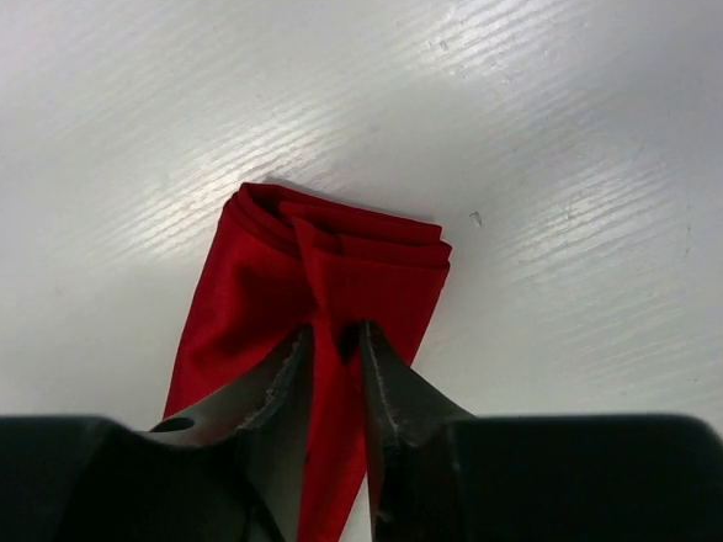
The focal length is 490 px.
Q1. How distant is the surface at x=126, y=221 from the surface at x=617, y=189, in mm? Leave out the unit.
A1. 171

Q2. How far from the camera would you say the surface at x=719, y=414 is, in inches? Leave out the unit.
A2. 6.9

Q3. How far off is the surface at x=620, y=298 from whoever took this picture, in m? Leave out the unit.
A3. 0.166

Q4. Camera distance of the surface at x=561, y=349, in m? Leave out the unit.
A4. 0.175

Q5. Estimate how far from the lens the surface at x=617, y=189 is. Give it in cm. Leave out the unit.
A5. 15.5

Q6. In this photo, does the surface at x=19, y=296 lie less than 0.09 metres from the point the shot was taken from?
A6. No.

